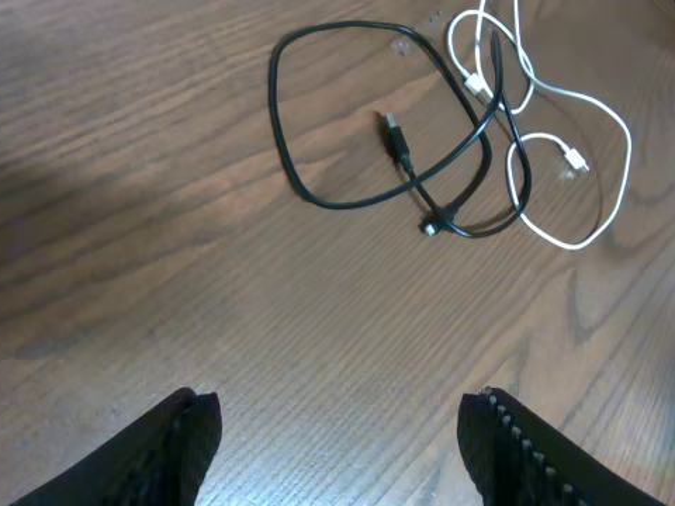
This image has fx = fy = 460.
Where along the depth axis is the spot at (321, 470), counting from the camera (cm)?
Around 23.7 centimeters.
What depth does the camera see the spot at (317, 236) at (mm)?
Around 274 millimeters.
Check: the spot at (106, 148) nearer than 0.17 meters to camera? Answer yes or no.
No.
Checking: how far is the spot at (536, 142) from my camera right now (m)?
Around 0.388 meters.
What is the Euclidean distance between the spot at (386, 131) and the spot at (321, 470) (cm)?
Around 21.9 centimeters.
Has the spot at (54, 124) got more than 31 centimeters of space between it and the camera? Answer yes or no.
No.
